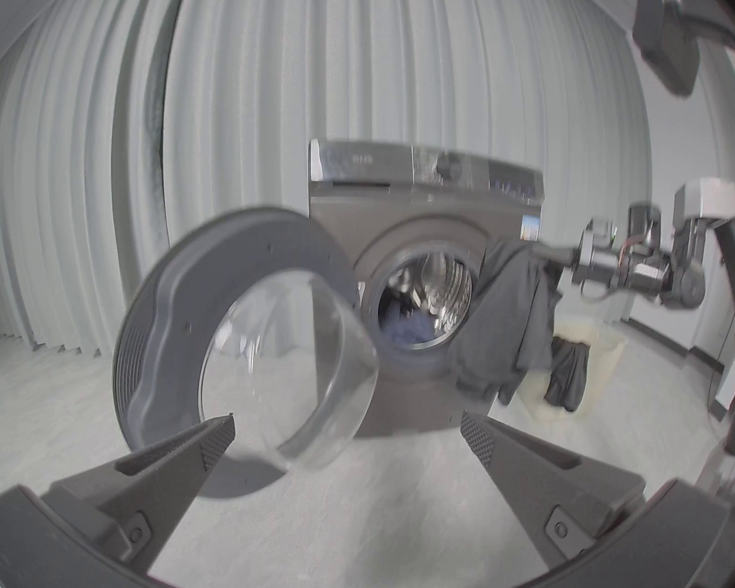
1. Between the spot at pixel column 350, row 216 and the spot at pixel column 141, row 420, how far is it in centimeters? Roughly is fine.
47 centimeters
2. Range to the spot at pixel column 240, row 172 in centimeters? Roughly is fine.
85 centimeters
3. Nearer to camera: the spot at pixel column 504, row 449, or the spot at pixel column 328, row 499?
the spot at pixel column 504, row 449
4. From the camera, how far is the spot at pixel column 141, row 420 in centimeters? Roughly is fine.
15 centimeters
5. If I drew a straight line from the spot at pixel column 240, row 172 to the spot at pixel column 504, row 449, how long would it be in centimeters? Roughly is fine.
112 centimeters
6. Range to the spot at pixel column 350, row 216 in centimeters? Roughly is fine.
49 centimeters
